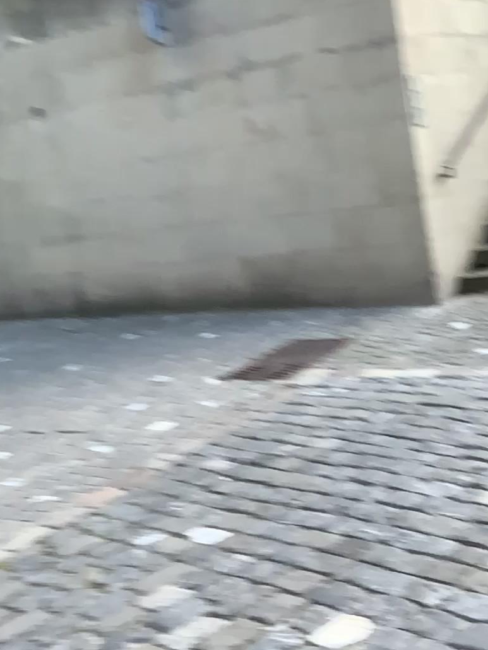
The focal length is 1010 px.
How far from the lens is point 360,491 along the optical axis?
12.3 feet

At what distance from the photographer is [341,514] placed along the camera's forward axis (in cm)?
357

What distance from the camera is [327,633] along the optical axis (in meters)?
2.71

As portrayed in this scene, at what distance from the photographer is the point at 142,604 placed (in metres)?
3.11

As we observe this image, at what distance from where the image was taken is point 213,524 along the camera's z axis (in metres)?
3.71

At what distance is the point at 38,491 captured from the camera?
14.6 ft
